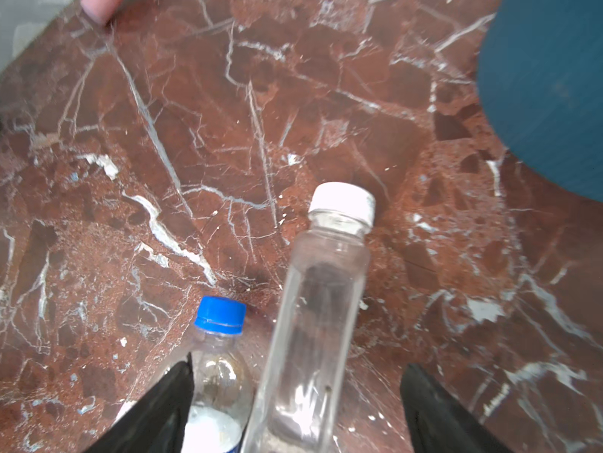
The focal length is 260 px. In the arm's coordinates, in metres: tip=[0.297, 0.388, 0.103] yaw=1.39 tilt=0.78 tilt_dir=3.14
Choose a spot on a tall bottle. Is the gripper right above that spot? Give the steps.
Tall bottle: at (301, 379)
Spot straight below the gripper: (300, 360)
Offset right in the picture: about 0.000 m
Offset up in the picture: about -0.008 m
Picture right, in the arm's axes = (cos(yaw), sin(yaw)) = (cos(1.39), sin(1.39)) = (0.180, 0.984)
Picture up, in the arm's axes = (-sin(yaw), cos(yaw)) = (-0.984, 0.180)
Move = offset right * picture right + offset up * picture up = 0.000 * (0.180, 0.984) + (-0.008) * (-0.984, 0.180) = (0.008, -0.001) m
Target = tip + move = (0.297, 0.388) + (0.008, -0.001) = (0.305, 0.387) m
Length of the move = sqrt(0.008^2 + (-0.001)^2) = 0.008 m
Lined up (within 0.02 m)? 0.008 < 0.02, so yes
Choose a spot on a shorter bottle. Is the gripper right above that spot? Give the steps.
Shorter bottle: at (206, 427)
Spot straight below the gripper: (300, 360)
Offset right in the picture: about -0.056 m
Offset up in the picture: about -0.036 m
Picture right, in the arm's axes = (cos(yaw), sin(yaw)) = (cos(1.39), sin(1.39)) = (0.180, 0.984)
Picture up, in the arm's axes = (-sin(yaw), cos(yaw)) = (-0.984, 0.180)
Move = offset right * picture right + offset up * picture up = -0.056 * (0.180, 0.984) + (-0.036) * (-0.984, 0.180) = (0.025, -0.062) m
Target = tip + move = (0.297, 0.388) + (0.025, -0.062) = (0.322, 0.326) m
Length of the move = sqrt(0.025^2 + (-0.062)^2) = 0.067 m
Lined up (within 0.02 m)? 0.067 >= 0.02, so no
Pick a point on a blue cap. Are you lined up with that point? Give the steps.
Blue cap: at (221, 313)
Spot straight below the gripper: (300, 360)
Offset right in the picture: about -0.051 m
Offset up in the picture: about 0.019 m
Picture right, in the arm's axes = (cos(yaw), sin(yaw)) = (cos(1.39), sin(1.39)) = (0.180, 0.984)
Picture up, in the arm's axes = (-sin(yaw), cos(yaw)) = (-0.984, 0.180)
Move = offset right * picture right + offset up * picture up = -0.051 * (0.180, 0.984) + 0.019 * (-0.984, 0.180) = (-0.028, -0.047) m
Target = tip + move = (0.297, 0.388) + (-0.028, -0.047) = (0.269, 0.341) m
Length of the move = sqrt((-0.028)^2 + (-0.047)^2) = 0.055 m
Lined up (within 0.02 m)? 0.055 >= 0.02, so no
